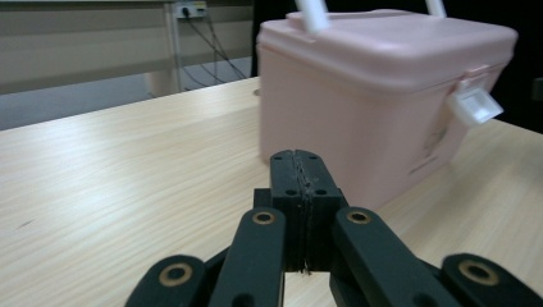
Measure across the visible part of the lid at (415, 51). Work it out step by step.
Real span ≈ 21.5 cm
Edge pixels: (277, 51), (511, 51)
Apparent span = 511 − 277 = 234 px
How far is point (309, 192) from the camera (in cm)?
7.6
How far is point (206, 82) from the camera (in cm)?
208.5
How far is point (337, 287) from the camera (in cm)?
7.0
